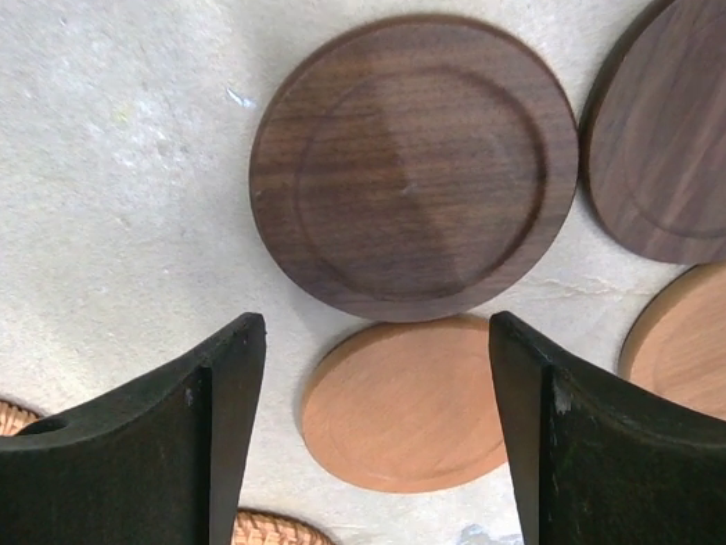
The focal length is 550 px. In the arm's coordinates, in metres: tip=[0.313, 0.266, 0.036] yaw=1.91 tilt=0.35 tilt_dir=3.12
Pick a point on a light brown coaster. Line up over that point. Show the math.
Light brown coaster: pixel (401, 409)
Going straight down, the gripper lands at: (369, 285)
Gap right in the image: about 0.011 m
Gap up in the image: about -0.056 m
Image right, in the arm's axes = (cos(yaw), sin(yaw)) = (cos(1.91), sin(1.91)) = (-0.333, 0.943)
Image up, in the arm's axes = (-sin(yaw), cos(yaw)) = (-0.943, -0.333)
Move = gap right * image right + gap up * image up = 0.011 * (-0.333, 0.943) + (-0.056) * (-0.943, -0.333) = (0.049, 0.029) m
New position = tip + move = (0.313, 0.266) + (0.049, 0.029) = (0.362, 0.295) m
Distance to move = sqrt(0.049^2 + 0.029^2) = 0.057 m
Lined up to begin with (within 0.02 m)? 0.057 >= 0.02, so no
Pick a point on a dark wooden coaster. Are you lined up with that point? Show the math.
Dark wooden coaster: pixel (413, 176)
Going straight down, the gripper lands at: (369, 285)
Gap right in the image: about 0.013 m
Gap up in the image: about 0.035 m
Image right, in the arm's axes = (cos(yaw), sin(yaw)) = (cos(1.91), sin(1.91)) = (-0.333, 0.943)
Image up, in the arm's axes = (-sin(yaw), cos(yaw)) = (-0.943, -0.333)
Move = gap right * image right + gap up * image up = 0.013 * (-0.333, 0.943) + 0.035 * (-0.943, -0.333) = (-0.037, 0.001) m
New position = tip + move = (0.313, 0.266) + (-0.037, 0.001) = (0.276, 0.267) m
Distance to move = sqrt((-0.037)^2 + 0.001^2) = 0.037 m
Lined up (within 0.02 m)? 0.037 >= 0.02, so no
